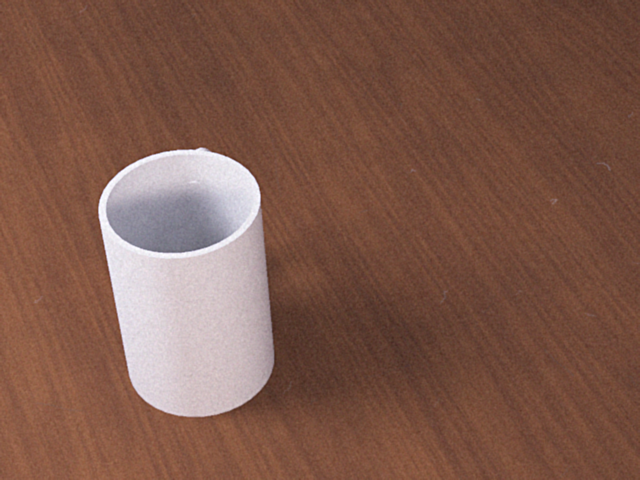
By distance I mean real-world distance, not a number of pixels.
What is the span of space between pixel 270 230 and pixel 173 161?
130 millimetres

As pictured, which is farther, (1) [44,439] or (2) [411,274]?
(2) [411,274]

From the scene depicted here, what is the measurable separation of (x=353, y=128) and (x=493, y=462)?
0.869ft

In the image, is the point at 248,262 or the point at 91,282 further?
the point at 91,282

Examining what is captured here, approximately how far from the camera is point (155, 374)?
28.94 inches

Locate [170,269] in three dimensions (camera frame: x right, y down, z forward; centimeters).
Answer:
(-6.8, 1.3, 67.9)

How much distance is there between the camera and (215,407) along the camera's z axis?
29.39 inches

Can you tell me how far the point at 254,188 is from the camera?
0.71m

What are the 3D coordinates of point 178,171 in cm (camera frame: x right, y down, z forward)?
(-6.9, -3.4, 73.3)

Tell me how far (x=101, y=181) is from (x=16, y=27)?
17.6 cm

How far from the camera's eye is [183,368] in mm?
725

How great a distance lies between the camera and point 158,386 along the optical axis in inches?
29.16

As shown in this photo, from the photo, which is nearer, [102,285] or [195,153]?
[195,153]

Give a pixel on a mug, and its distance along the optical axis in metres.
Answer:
(195,297), 0.692 metres

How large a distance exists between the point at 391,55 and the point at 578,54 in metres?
0.12

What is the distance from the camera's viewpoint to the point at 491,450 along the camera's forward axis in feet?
2.38

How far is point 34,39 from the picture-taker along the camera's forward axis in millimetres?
990

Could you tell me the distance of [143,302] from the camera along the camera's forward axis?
70.0 centimetres
